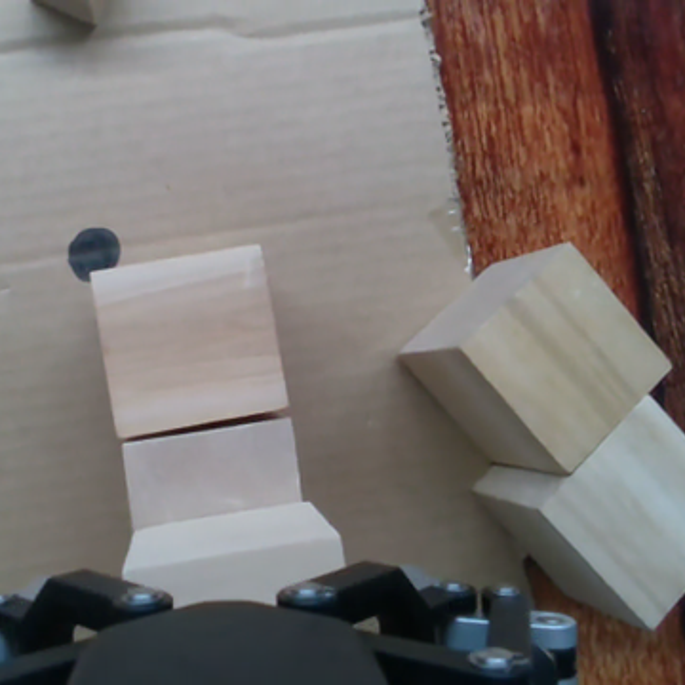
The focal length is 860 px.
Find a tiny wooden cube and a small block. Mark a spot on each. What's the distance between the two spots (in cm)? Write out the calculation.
Tiny wooden cube: pixel (535, 360), depth ≈ 30.4 cm
Small block: pixel (625, 526), depth ≈ 30.6 cm
Gap across the image ≈ 6.7 cm
Depth gap = 30.6 - 30.4 = 0.2 cm
Total distance = sqrt(gap across the image^2 + depth gap^2) = sqrt(6.7^2 + 0.2^2) = 6.7 cm
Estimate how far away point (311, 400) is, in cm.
35.7
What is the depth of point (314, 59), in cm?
36.5
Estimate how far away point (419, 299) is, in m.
0.364
